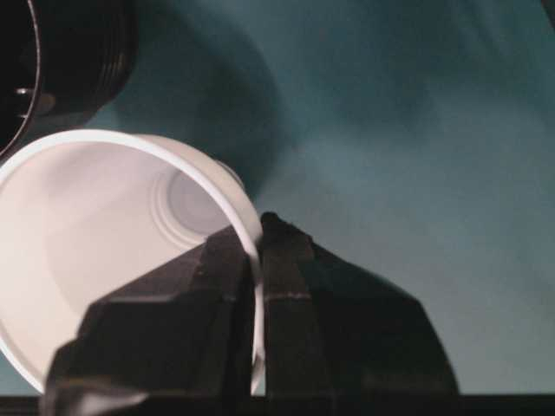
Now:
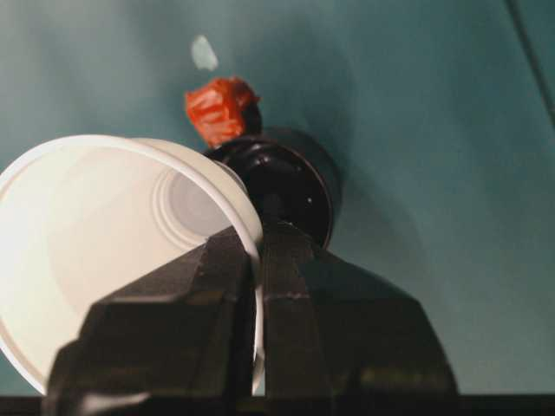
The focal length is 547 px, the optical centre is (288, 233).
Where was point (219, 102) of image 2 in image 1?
out of view
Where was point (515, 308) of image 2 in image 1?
[445, 172]
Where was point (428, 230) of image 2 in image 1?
[289, 58]
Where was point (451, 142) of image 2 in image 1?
out of view
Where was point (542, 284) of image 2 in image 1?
[483, 128]
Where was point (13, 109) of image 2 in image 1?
out of view
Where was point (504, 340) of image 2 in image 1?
[434, 227]
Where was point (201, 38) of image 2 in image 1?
out of view
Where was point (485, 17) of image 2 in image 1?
out of view
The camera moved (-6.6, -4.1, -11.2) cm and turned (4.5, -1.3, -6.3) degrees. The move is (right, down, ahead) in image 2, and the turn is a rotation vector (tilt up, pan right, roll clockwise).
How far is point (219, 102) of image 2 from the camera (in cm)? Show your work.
In image 1: out of view, so can't triangulate
Estimated depth: about 23.4 cm
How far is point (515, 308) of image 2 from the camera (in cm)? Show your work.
In image 1: (445, 172)
Lens distortion: small
Corrected for the turn = (445, 172) rotated by (-4.5, 1.3, 6.3) degrees = (461, 233)
Disparity in y = 233 - 308 = -75 px
Pixels from centre = 233 - 233 = 0 px
Depth = (focal length * move down - pixels from centre * move ahead) / disparity = (547 * (-4.1) - 0 * (-11.2)) / (-75) = (-2242.7 - 0) / (-75) = -2242.7 / (-75) = 29.9 cm
